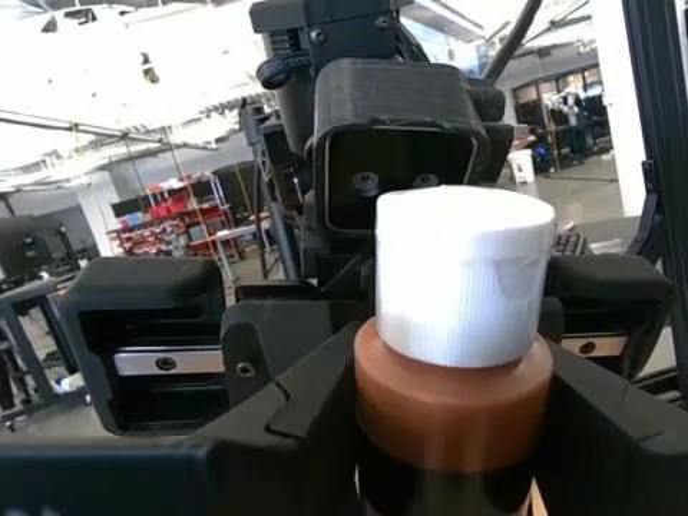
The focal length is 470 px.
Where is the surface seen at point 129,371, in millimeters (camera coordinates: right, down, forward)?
(-66, 35, 150)

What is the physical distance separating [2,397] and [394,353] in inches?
176.93

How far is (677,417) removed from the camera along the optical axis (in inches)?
2.29

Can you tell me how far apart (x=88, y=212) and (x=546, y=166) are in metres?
4.854

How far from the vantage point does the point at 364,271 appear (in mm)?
153

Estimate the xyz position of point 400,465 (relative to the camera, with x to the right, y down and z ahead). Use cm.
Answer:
(1.0, 3.5, 7.7)

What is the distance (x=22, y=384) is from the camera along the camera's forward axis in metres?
3.737

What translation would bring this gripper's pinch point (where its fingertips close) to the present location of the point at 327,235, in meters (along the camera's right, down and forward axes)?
(-0.027, -0.027, 0.047)

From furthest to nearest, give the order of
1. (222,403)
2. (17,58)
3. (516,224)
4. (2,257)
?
1. (17,58)
2. (2,257)
3. (222,403)
4. (516,224)

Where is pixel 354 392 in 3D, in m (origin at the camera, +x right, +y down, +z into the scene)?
(0.002, 0.026, 0.089)

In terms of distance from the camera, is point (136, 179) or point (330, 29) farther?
point (136, 179)

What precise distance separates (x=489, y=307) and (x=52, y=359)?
14.841 feet

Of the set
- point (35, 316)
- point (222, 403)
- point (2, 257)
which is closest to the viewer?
point (222, 403)

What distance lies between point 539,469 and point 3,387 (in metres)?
4.488

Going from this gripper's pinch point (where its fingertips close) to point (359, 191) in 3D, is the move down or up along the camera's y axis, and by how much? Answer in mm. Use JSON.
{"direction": "up", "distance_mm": 40}

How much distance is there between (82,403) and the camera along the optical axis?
12.084 feet

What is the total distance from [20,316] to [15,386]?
21.73 inches

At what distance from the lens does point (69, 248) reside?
160.25 inches

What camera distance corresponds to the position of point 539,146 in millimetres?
4730

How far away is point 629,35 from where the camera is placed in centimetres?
41.5

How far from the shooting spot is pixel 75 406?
3.644m

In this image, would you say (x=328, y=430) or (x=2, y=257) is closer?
(x=328, y=430)

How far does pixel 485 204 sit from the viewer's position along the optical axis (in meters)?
0.072

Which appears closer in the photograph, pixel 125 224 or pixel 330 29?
pixel 330 29

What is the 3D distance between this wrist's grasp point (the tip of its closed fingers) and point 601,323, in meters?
0.076

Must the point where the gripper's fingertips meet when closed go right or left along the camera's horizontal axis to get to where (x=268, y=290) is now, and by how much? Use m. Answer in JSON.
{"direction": "left", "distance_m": 0.045}

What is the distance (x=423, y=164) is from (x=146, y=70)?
5.382m
